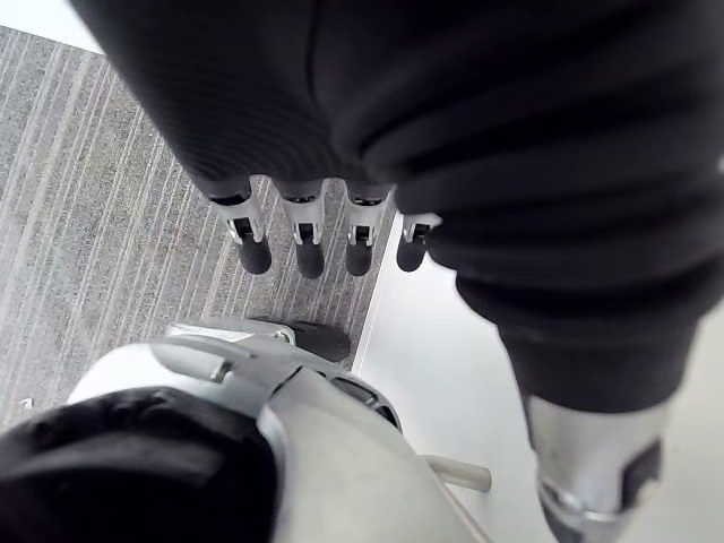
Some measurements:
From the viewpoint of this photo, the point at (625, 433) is 7.3 cm away.
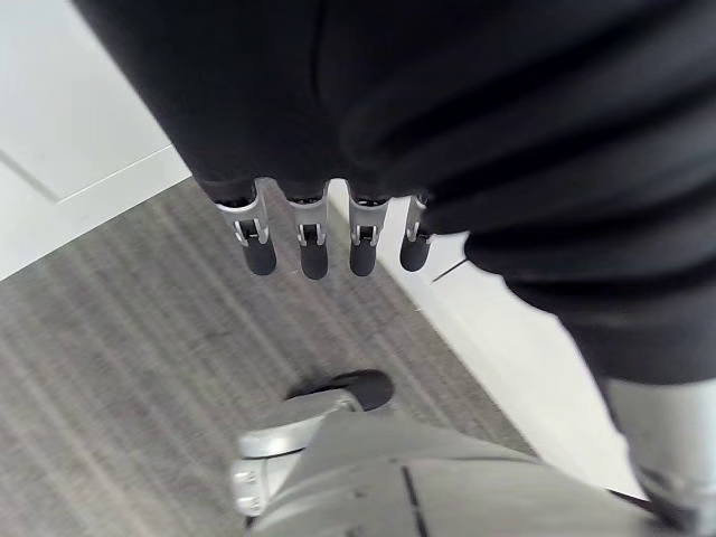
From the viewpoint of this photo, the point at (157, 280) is 57.1 cm away.
